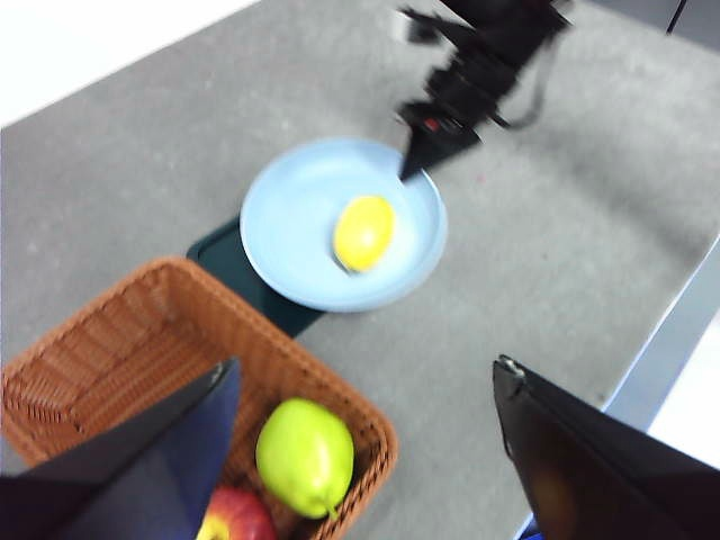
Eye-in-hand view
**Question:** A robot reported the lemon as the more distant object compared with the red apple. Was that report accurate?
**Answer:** yes

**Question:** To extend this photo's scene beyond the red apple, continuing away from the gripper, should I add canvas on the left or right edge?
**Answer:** left

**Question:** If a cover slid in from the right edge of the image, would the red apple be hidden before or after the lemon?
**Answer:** after

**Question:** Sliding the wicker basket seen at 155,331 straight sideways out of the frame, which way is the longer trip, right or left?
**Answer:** right

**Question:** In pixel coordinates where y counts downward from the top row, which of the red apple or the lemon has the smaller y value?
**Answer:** the lemon

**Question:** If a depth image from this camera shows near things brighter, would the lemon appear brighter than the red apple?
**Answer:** no

